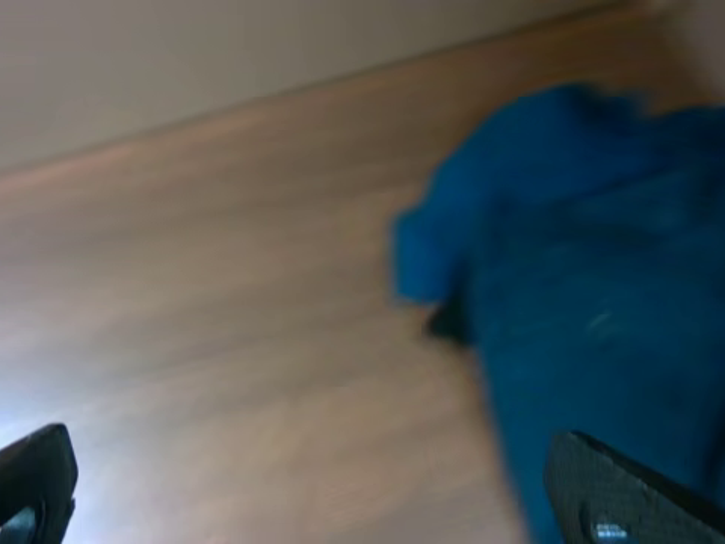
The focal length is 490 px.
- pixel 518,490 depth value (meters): 0.36
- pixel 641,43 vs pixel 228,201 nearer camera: pixel 228,201
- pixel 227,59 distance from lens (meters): 0.42
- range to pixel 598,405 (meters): 0.36
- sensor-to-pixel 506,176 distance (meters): 0.44
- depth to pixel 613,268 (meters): 0.40
